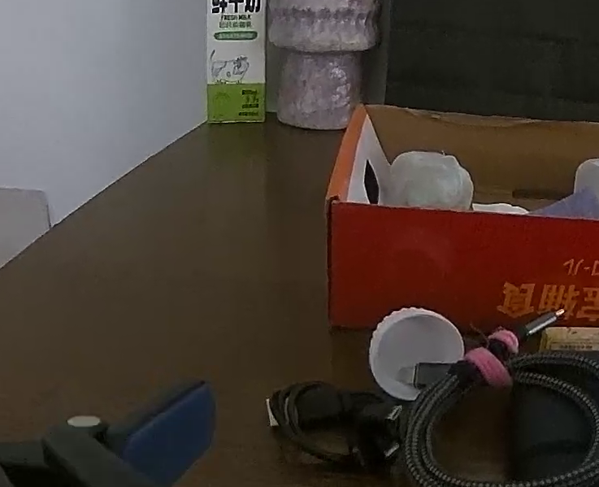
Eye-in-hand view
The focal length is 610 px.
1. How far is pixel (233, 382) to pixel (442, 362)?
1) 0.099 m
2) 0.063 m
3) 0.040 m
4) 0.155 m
1) 0.099 m
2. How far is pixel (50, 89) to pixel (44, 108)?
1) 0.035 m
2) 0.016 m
1) 0.035 m
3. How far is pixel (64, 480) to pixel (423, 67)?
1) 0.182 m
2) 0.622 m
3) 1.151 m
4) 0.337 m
2) 0.622 m
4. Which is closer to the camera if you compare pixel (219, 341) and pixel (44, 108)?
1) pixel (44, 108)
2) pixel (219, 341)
2) pixel (219, 341)
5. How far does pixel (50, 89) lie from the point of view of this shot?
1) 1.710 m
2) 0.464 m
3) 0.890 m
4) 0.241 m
3) 0.890 m
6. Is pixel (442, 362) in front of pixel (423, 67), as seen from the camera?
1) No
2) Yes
2) Yes
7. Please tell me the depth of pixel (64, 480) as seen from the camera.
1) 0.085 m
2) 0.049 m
1) 0.085 m
